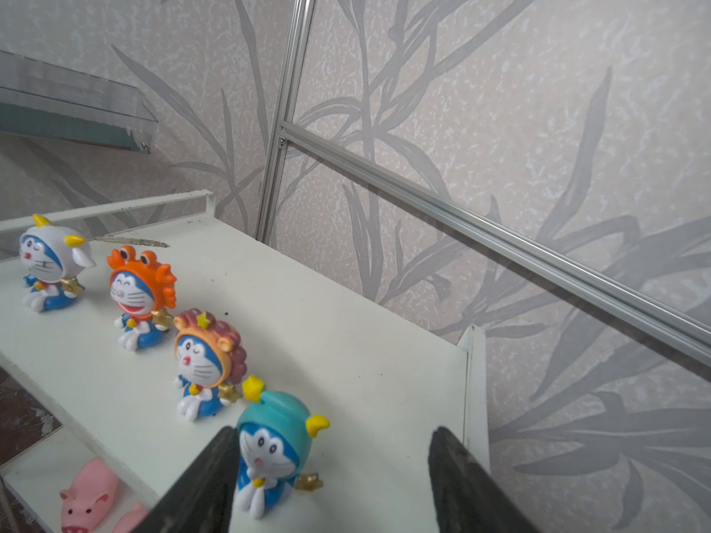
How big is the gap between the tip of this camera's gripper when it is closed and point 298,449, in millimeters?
19

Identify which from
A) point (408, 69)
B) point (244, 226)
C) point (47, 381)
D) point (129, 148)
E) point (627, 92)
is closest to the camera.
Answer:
point (47, 381)

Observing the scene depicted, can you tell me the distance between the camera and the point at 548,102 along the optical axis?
41.1cm

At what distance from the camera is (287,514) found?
118 mm

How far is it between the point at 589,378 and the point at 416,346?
32.5 centimetres

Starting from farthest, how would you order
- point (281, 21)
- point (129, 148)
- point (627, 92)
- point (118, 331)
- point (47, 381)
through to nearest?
1. point (281, 21)
2. point (129, 148)
3. point (627, 92)
4. point (118, 331)
5. point (47, 381)

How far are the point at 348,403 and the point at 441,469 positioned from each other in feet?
0.310

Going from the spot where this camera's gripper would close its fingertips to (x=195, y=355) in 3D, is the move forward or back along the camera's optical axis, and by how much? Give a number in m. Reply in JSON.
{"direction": "forward", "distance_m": 0.028}

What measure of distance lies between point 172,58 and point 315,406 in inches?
25.33

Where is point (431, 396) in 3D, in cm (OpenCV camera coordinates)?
(4.9, 8.0, 20.0)

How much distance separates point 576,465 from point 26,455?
630mm

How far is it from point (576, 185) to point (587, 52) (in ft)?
0.470

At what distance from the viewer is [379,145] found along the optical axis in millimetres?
577

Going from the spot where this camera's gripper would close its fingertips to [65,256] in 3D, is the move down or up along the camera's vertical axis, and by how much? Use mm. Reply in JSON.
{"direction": "up", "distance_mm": 56}

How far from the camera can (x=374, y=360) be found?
0.693 feet

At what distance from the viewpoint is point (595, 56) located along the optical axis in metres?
0.377

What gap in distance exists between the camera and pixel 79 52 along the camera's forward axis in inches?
17.18

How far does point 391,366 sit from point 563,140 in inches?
14.78

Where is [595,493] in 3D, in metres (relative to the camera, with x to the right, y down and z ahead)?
(0.321, 0.287, 0.432)

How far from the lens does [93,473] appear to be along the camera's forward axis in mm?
217

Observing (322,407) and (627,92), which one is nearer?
(322,407)

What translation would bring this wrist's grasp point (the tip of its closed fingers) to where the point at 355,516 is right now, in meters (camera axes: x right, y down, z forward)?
(0.009, 0.048, 0.032)

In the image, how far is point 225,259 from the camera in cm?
25.4

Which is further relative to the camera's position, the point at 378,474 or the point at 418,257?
the point at 418,257

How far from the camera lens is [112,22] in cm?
44.7

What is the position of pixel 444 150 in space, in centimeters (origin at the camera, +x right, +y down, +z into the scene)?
(14.1, -17.6, 50.2)

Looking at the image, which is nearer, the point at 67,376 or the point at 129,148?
the point at 67,376
